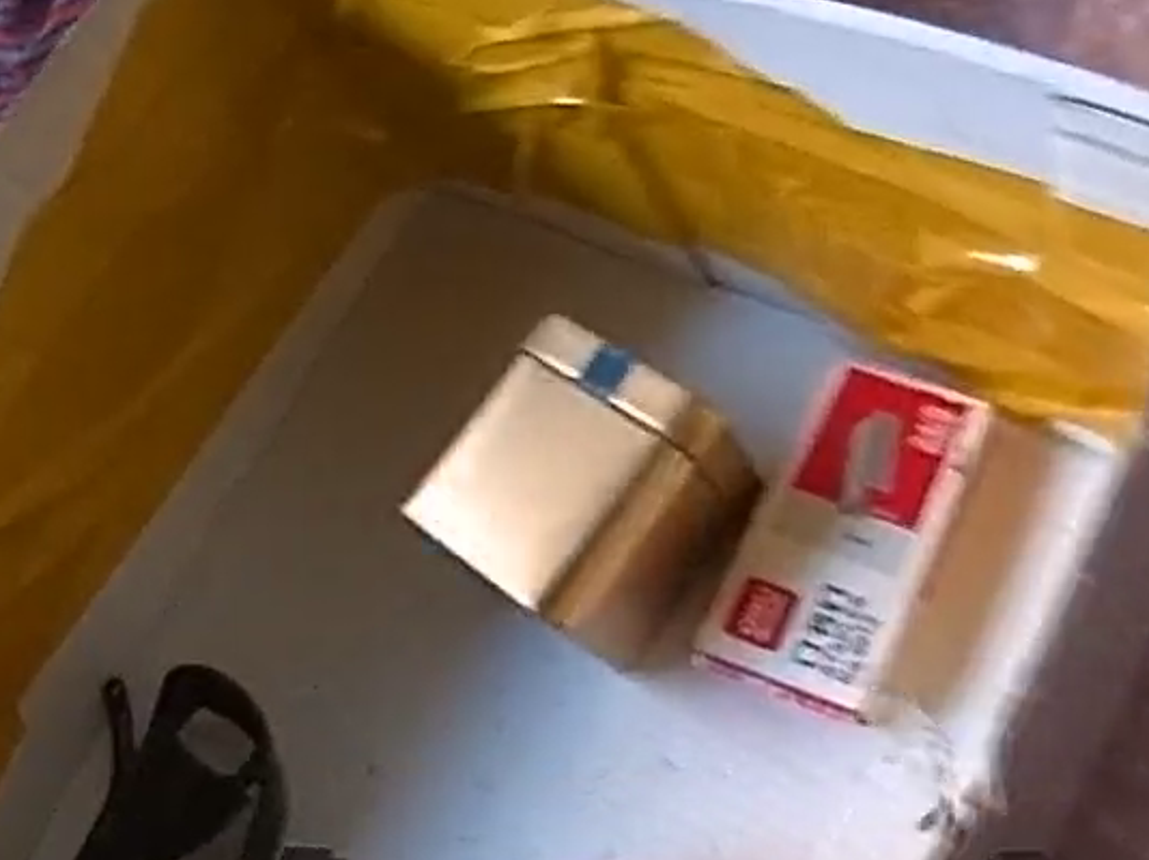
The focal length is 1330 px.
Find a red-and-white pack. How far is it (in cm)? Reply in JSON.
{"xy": [812, 609], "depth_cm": 26.2}
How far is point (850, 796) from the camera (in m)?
0.261
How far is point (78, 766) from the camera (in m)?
0.323
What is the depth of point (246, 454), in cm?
33.2
